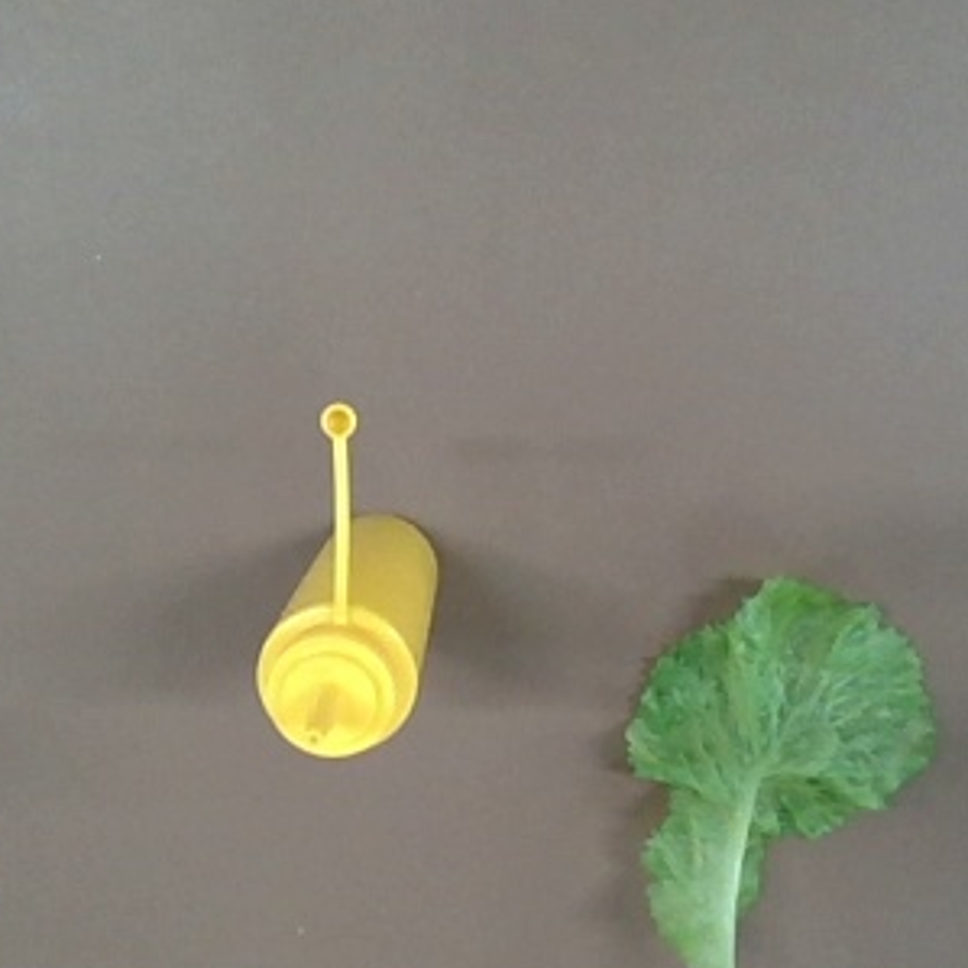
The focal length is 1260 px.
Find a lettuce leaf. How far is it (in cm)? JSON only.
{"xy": [781, 717], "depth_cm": 50.1}
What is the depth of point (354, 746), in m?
0.368
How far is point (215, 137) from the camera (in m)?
0.461
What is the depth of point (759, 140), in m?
0.460
